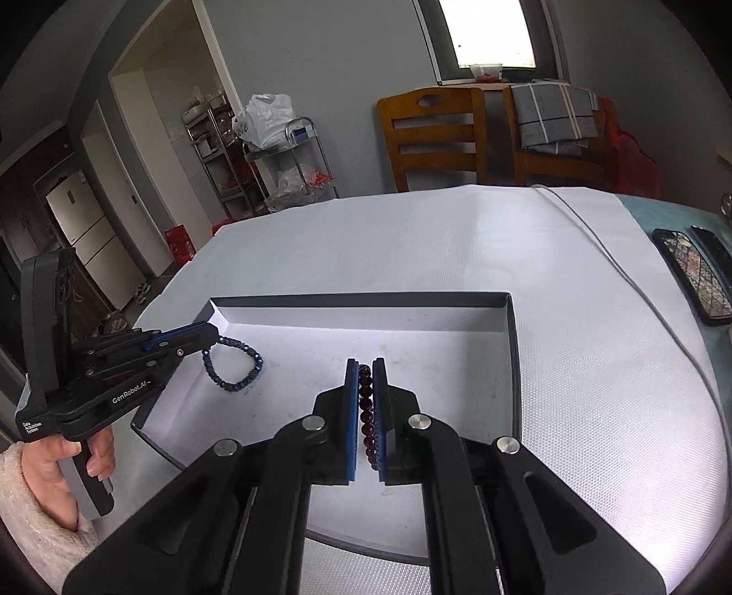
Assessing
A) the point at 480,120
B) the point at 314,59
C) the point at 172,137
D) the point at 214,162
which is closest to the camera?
the point at 480,120

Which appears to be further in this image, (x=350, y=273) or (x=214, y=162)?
(x=214, y=162)

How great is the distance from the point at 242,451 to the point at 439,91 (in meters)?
1.101

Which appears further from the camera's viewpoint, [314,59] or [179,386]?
[314,59]

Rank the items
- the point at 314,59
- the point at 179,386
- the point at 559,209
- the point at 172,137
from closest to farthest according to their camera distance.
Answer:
1. the point at 179,386
2. the point at 559,209
3. the point at 314,59
4. the point at 172,137

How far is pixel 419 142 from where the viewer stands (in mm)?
930

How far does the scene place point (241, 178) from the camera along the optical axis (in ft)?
6.873

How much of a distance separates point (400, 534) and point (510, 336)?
0.457ft

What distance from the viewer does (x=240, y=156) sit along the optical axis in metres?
2.004

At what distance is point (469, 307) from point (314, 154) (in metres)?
1.134

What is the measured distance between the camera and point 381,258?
31.5cm

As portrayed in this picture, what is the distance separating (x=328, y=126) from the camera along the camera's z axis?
102.4 centimetres

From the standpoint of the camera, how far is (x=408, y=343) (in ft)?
0.712

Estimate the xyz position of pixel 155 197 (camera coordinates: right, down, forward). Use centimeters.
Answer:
(-166.9, -83.4, 170.9)

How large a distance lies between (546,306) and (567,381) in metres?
0.073

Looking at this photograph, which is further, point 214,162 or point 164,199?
point 214,162

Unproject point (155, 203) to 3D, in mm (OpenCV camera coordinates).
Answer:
(-1708, -800, 1764)

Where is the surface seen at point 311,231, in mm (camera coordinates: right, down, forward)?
(-78, -105, 419)

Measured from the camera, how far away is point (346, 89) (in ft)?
2.937

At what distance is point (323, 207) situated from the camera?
47.9 centimetres

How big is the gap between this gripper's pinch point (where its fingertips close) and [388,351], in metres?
0.090

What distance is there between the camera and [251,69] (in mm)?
903

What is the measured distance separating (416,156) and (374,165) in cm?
23.1

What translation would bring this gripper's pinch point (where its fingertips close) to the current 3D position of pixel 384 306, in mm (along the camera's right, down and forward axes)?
(16, -31, 87)

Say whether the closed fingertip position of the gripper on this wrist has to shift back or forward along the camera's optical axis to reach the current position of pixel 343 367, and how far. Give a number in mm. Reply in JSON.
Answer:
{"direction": "forward", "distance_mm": 89}

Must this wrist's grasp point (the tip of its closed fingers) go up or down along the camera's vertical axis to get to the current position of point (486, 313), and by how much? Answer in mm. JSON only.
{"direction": "up", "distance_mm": 27}

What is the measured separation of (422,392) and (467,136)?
963 mm
